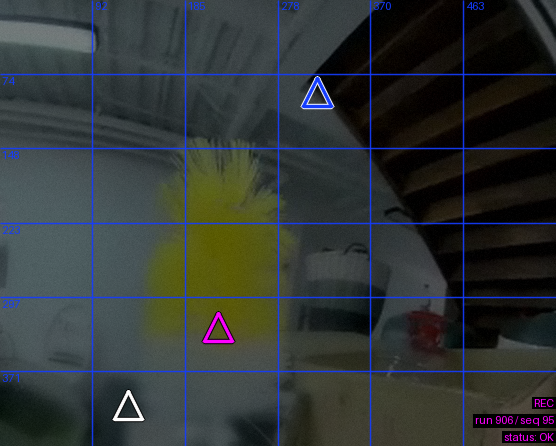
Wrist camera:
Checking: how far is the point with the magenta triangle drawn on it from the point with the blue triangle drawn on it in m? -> roughly 2.11 m
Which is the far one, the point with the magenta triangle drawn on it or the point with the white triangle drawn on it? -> the point with the white triangle drawn on it
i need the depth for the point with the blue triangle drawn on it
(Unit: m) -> roughly 1.98 m
